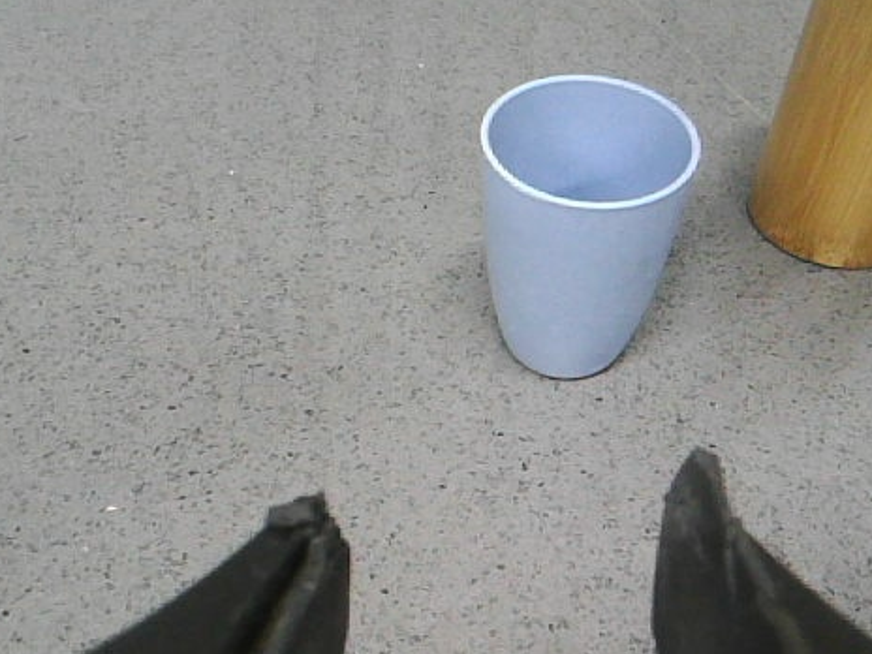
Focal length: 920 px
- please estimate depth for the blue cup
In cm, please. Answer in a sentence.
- The blue cup sits about 37.1 cm away.
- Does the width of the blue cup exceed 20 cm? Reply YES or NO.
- NO
